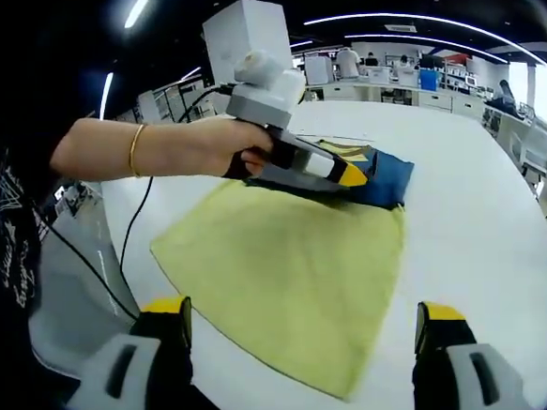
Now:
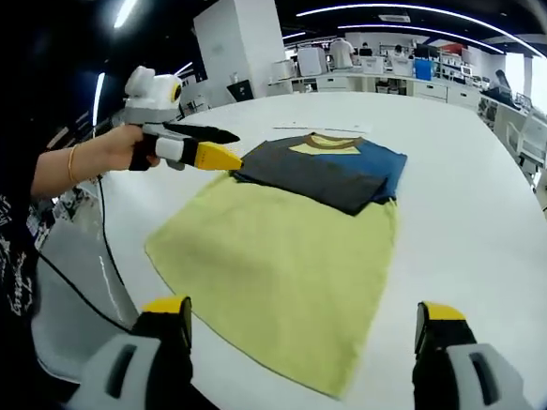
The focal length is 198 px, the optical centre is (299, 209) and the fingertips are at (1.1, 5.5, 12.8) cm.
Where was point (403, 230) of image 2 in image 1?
[411, 235]
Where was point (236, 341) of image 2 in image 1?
[242, 341]
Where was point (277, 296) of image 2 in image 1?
[286, 297]
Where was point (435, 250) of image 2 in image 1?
[442, 254]
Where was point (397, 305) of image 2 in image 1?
[407, 308]
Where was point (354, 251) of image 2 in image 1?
[363, 255]
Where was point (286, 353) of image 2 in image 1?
[293, 353]
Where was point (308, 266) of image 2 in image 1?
[317, 269]
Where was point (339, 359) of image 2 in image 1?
[347, 360]
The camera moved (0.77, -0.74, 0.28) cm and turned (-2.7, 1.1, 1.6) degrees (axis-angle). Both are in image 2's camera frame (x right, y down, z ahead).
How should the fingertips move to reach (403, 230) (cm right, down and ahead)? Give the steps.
In image 1: (411, 235)
Lens distortion: too large to triangulate
Depth by eye ~ 21.8 cm
Right of the camera ~ 12.8 cm
Down from the camera ~ 2.5 cm
From the fingertips = (right, down, depth) - fingertips = (12.8, 2.5, 21.8) - (1.1, 5.5, 12.8) = (11.7, -3.0, 9.0) cm
Is that point where the fingertips would close? no
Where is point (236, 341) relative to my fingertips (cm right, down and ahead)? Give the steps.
In image 1: (242, 341)
Lens distortion: too large to triangulate
Depth by eye ~ 15.2 cm
Right of the camera ~ -6.0 cm
Down from the camera ~ 12.7 cm
From the fingertips = (right, down, depth) - fingertips = (-6.0, 12.7, 15.2) - (1.1, 5.5, 12.8) = (-7.1, 7.2, 2.4) cm
Is that point where the fingertips would close? no
